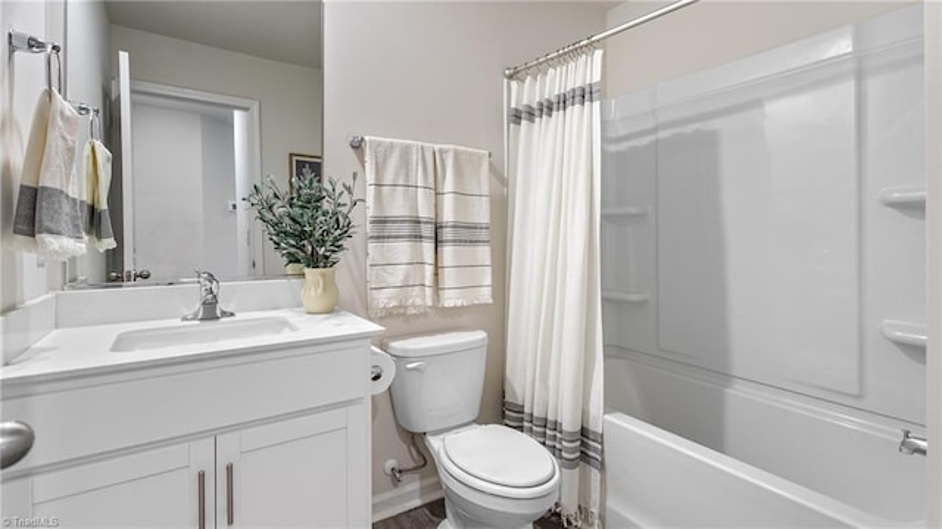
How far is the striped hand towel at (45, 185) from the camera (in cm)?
94.5
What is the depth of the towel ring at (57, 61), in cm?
98.5
